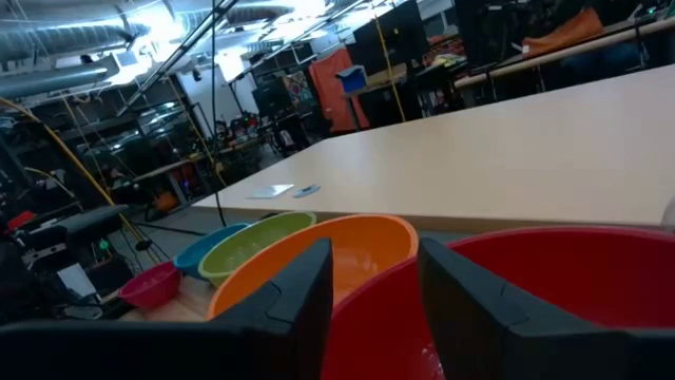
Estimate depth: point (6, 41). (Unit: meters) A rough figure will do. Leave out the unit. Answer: 2.98
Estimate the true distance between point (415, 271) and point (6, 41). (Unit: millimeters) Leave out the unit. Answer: 4259
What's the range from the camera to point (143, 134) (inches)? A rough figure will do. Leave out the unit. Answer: 197
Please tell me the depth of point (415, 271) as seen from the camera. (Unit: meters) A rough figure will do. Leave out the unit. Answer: 0.26
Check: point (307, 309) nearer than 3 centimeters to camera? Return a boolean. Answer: false
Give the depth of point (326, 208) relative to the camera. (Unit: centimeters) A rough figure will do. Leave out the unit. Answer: 68
